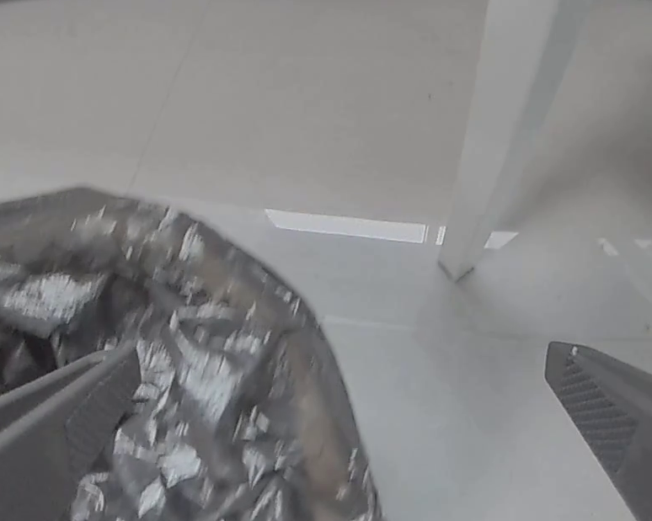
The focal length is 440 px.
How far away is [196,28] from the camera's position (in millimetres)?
538

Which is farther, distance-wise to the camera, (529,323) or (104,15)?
(104,15)

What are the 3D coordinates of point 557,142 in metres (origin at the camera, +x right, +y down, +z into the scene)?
(0.243, -0.112, 0.409)

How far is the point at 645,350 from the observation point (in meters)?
0.345

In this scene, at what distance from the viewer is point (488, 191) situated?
214 millimetres

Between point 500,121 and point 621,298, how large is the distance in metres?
0.298

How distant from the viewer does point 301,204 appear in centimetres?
43.8

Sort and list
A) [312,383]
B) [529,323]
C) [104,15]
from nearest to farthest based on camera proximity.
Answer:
1. [312,383]
2. [529,323]
3. [104,15]

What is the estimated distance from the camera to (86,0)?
0.606m

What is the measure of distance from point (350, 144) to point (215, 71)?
21.3cm

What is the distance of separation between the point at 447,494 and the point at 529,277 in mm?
198

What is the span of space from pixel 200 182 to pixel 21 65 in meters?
0.444

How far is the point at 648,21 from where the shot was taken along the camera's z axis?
1.395 ft

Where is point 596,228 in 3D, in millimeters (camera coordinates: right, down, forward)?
(260, -19, 381)

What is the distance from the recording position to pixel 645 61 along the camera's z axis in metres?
0.413

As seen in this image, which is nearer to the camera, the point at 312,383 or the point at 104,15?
the point at 312,383

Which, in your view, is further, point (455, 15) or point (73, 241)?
point (455, 15)

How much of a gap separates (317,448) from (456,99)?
1.352 ft

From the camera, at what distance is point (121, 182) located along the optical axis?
0.479 meters

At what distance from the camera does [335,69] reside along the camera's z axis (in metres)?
0.479

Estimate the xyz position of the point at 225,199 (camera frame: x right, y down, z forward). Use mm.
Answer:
(-107, -62, 453)

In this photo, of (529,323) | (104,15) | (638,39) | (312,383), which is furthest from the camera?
(104,15)

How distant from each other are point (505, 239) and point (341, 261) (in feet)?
0.511
